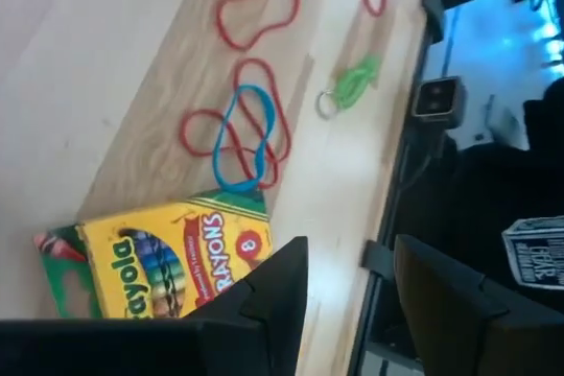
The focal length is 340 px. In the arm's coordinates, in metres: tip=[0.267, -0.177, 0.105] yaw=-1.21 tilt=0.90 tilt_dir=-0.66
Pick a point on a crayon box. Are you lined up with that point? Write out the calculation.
Crayon box: pixel (167, 260)
Where the gripper would land if lowered straight down: (200, 237)
Gap right in the image ≈ -0.016 m
Gap up in the image ≈ -0.011 m
Image right, in the arm's axes = (cos(yaw), sin(yaw)) = (cos(-1.21), sin(-1.21)) = (0.353, -0.936)
Image up, in the arm's axes = (-sin(yaw), cos(yaw)) = (0.936, 0.353)
Move = gap right × image right + gap up × image up = -0.016 × (0.353, -0.936) + (-0.011) × (0.936, 0.353) = (-0.016, 0.011) m
Target = tip + move = (0.267, -0.177) + (-0.016, 0.011) = (0.251, -0.166) m
Length of the move = √((-0.016)² + 0.011²) = 0.019 m
Lined up (within 0.02 m)? 0.019 < 0.02, so yes
